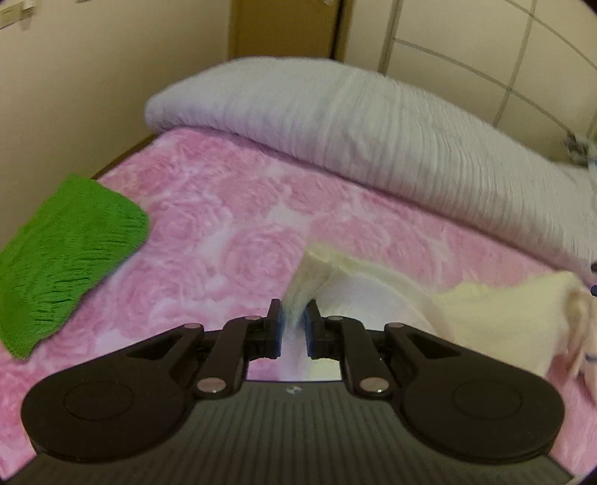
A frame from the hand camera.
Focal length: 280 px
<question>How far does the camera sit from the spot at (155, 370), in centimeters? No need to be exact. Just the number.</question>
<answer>6</answer>
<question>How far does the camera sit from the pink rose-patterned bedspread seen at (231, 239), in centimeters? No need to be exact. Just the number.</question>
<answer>33</answer>
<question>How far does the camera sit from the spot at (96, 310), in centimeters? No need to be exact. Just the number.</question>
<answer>24</answer>
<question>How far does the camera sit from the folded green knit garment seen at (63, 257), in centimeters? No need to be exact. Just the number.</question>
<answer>25</answer>
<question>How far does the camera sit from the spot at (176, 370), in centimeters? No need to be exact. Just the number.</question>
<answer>7</answer>
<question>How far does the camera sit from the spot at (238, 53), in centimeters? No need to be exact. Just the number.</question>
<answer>173</answer>
